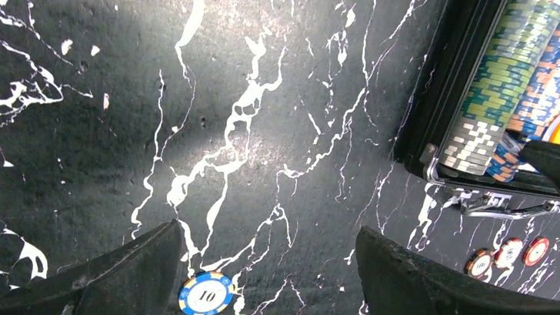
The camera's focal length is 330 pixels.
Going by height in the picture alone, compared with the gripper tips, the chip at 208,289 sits lower.
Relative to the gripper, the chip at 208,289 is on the left.
